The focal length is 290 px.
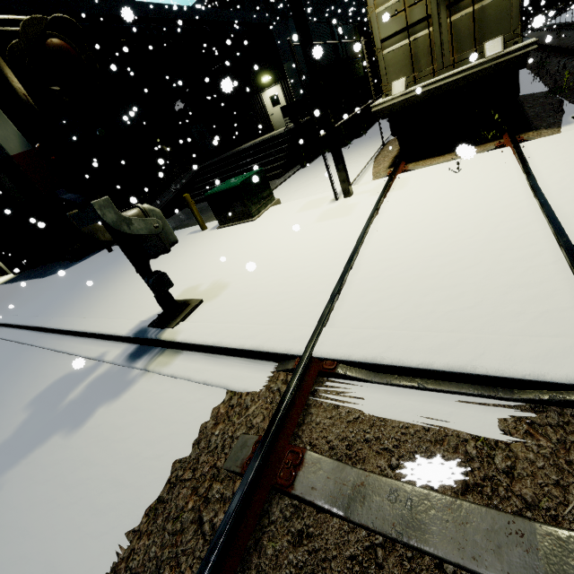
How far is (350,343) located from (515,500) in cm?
143

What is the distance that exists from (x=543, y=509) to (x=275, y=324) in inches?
99.2

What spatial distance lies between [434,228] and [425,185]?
1856 millimetres

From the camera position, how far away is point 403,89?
20.3 feet

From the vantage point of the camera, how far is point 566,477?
155 cm

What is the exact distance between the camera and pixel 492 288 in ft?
8.54

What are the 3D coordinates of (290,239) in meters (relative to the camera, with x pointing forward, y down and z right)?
(5.59, -0.94, 0.06)

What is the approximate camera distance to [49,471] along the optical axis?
3.17 metres

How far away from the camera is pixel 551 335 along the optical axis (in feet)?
6.68

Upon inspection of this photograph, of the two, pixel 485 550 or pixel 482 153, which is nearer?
pixel 485 550

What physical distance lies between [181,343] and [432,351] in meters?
3.14

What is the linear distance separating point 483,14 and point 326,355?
277 inches

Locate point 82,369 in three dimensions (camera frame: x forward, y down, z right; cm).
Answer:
(494, 141, -351)

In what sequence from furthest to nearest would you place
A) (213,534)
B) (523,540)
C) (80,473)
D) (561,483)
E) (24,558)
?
(80,473) > (24,558) > (213,534) > (561,483) > (523,540)

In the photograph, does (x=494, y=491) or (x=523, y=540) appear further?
(x=494, y=491)

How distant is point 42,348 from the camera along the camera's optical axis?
6582 millimetres

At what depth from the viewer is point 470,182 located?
15.2 feet

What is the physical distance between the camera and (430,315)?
2.62 metres

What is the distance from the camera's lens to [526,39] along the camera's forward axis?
5.44 meters

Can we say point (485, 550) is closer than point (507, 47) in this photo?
Yes

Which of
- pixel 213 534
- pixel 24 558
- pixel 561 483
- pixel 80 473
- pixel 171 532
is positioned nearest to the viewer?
pixel 561 483

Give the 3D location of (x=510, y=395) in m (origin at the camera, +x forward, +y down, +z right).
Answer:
(1.96, 0.74, 1.53)

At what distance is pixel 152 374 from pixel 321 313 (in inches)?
100
